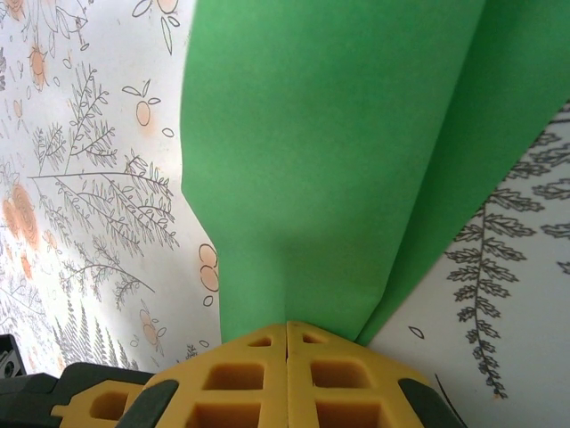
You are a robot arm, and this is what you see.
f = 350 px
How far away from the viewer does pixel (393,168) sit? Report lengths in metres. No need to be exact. Depth: 0.07 metres.
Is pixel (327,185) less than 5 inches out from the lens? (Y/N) Y
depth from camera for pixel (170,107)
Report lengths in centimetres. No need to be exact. 11 centimetres, roughly.
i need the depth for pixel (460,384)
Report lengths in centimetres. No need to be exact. 7 centimetres or so.
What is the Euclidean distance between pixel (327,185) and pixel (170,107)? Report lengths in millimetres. 59 millimetres
